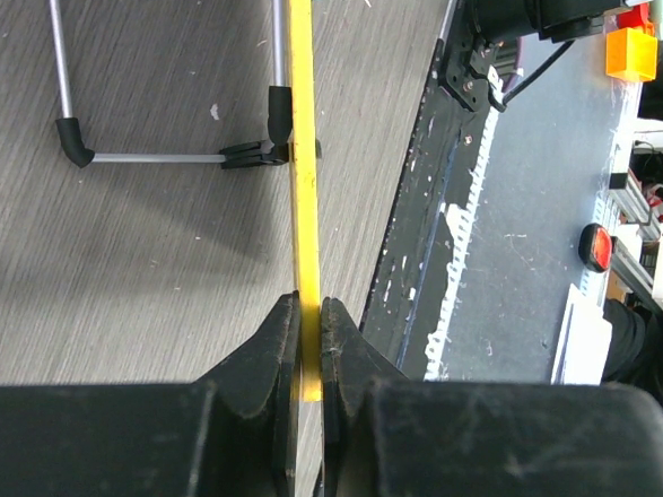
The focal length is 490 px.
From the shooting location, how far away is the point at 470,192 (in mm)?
534

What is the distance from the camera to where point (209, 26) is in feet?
1.019

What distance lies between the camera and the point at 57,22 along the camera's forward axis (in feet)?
0.813

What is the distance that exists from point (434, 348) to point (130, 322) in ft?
1.038

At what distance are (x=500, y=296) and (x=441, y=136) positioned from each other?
22.0 cm

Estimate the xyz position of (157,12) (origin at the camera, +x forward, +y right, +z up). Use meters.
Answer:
(0.286, -0.104, 0.140)

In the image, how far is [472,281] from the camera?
545 millimetres

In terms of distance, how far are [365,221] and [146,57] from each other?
217 mm

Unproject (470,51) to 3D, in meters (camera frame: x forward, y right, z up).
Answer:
(0.503, 0.142, 0.202)

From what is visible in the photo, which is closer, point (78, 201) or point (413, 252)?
point (78, 201)

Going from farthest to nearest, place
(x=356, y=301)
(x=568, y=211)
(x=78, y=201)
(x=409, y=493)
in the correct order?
(x=568, y=211) > (x=356, y=301) > (x=78, y=201) > (x=409, y=493)

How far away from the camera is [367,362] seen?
0.093 meters

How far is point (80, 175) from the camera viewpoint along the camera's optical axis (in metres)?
0.262

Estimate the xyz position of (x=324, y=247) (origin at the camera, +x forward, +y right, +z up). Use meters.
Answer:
(0.392, -0.006, 0.001)

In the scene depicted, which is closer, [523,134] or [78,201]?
[78,201]

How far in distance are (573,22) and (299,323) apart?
440 mm

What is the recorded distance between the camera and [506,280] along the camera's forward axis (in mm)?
601

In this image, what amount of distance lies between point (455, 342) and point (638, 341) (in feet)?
2.317

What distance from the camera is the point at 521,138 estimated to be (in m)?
0.610

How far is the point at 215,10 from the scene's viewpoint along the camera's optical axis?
0.312 meters

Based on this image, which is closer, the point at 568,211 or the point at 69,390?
the point at 69,390

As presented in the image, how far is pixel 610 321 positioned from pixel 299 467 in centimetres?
98.1

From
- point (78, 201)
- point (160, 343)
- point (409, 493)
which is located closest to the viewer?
point (409, 493)
